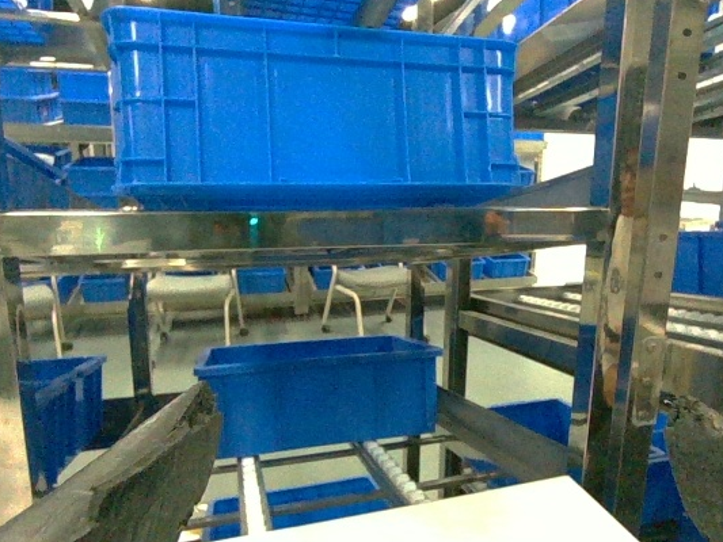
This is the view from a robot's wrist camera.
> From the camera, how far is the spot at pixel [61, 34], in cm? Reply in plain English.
The spot at pixel [61, 34] lies at roughly 105.8 cm from the camera.
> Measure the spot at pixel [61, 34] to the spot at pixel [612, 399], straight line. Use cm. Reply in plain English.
Between the spot at pixel [61, 34] and the spot at pixel [612, 399], the distance is 113.4 cm.
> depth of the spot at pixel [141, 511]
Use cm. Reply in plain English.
The z-distance from the camera to the spot at pixel [141, 511] is 7.5 cm.
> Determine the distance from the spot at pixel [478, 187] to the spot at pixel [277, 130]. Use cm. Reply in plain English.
The spot at pixel [478, 187] and the spot at pixel [277, 130] sit about 21.5 cm from each other.
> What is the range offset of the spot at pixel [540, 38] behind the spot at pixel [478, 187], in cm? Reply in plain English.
The spot at pixel [540, 38] is more remote from the camera than the spot at pixel [478, 187] by 43.1 cm.
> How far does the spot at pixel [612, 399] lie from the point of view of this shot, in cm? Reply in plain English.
The spot at pixel [612, 399] appears at a camera distance of 67.4 cm.
